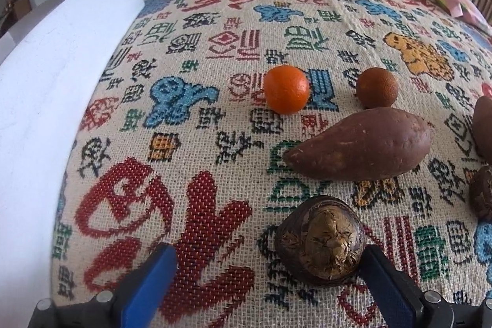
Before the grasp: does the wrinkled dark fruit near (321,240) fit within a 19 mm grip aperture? no
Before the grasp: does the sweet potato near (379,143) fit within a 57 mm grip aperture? yes
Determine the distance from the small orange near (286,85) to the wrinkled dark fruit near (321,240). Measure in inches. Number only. 3.6
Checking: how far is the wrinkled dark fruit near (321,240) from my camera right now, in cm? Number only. 9.6
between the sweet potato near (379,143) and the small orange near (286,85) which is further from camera small orange
